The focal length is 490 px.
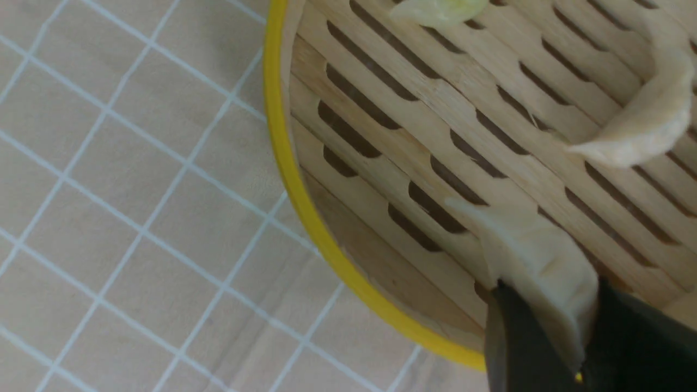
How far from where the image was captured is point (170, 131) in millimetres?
247

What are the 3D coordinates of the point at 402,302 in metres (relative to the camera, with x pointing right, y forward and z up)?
(0.019, 0.212, -0.042)

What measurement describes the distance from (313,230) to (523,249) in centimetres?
9.0

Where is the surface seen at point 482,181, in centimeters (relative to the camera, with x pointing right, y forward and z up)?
(5.4, 21.8, 1.1)

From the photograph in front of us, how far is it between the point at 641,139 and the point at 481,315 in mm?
98

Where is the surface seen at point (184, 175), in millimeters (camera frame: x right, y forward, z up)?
(-87, 246, 15)

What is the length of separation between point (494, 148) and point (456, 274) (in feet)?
0.190

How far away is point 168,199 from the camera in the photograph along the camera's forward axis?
0.247m

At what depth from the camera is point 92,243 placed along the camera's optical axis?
9.75 inches

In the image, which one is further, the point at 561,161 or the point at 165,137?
the point at 165,137

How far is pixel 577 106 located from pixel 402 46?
8.1cm

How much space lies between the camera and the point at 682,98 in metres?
0.201

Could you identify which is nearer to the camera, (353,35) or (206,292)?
(353,35)

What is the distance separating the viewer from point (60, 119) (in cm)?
24.8

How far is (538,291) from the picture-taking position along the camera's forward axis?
0.343ft

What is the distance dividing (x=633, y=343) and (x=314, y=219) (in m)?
0.117

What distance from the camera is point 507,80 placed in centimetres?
21.9

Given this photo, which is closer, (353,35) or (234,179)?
(353,35)

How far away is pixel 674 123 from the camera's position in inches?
7.82

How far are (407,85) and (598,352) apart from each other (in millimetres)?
146

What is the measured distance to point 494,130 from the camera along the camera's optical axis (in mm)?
218
